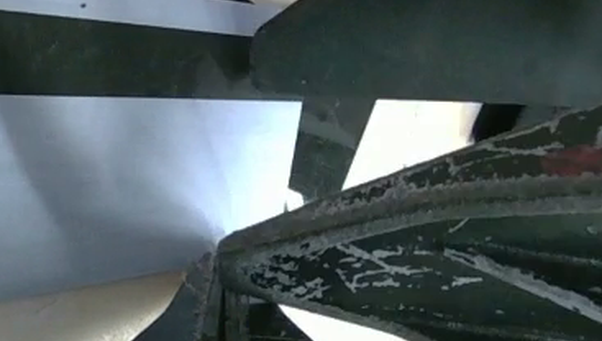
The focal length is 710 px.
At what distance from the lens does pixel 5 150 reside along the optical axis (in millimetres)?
108

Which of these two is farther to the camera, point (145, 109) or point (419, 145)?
point (419, 145)

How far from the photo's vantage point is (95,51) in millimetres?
116

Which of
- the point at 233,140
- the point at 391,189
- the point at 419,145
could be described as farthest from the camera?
the point at 419,145

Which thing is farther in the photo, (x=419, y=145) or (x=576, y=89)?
(x=419, y=145)

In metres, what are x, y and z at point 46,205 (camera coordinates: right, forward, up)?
(-0.043, 0.117, -0.006)

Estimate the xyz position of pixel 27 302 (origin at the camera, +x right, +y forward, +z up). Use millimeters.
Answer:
(-48, 119, -23)

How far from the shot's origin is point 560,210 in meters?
0.077

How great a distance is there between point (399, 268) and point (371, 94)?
5.1 centimetres

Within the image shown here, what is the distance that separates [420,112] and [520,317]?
10.0 cm

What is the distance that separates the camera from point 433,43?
0.130 metres

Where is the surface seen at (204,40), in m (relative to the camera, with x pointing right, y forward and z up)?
(-0.019, 0.133, 0.025)

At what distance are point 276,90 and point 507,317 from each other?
63 millimetres

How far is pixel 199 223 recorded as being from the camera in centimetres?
14.5

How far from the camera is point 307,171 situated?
166 mm

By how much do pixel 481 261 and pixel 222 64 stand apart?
0.223 feet

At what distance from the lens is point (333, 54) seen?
0.437 feet

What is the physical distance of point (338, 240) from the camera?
0.094 m

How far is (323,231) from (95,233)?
5.2cm

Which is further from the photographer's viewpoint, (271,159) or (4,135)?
(271,159)

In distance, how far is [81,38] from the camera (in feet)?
0.370

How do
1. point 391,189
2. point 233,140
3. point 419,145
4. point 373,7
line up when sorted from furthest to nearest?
point 419,145
point 233,140
point 373,7
point 391,189
